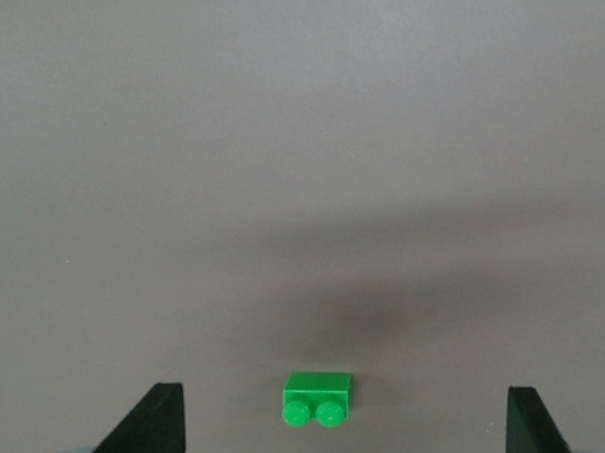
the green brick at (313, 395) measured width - 6 centimeters
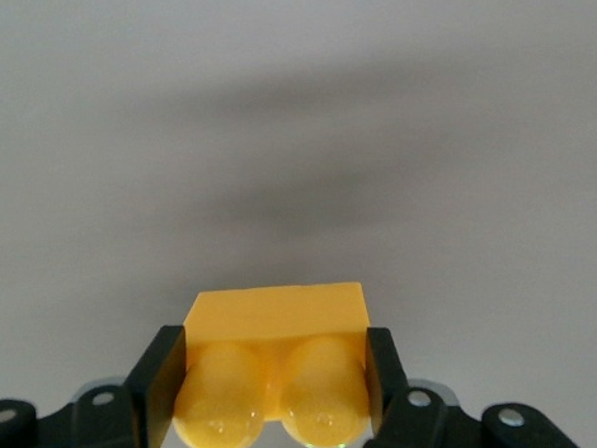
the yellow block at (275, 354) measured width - 5 centimeters
